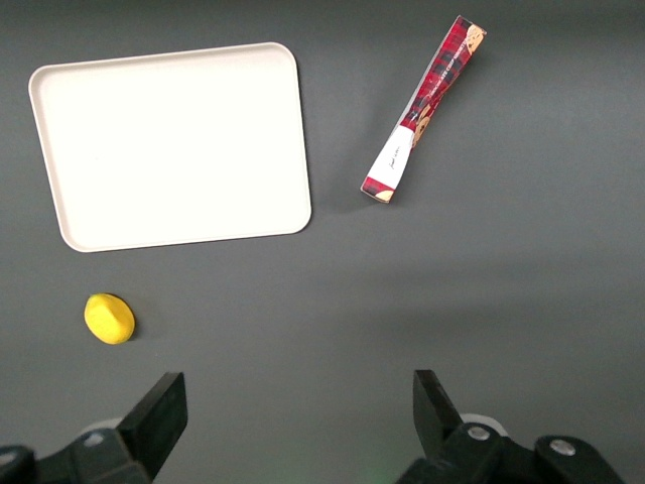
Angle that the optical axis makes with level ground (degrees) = 80
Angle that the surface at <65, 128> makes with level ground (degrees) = 1
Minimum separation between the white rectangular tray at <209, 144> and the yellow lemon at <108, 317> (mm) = 64
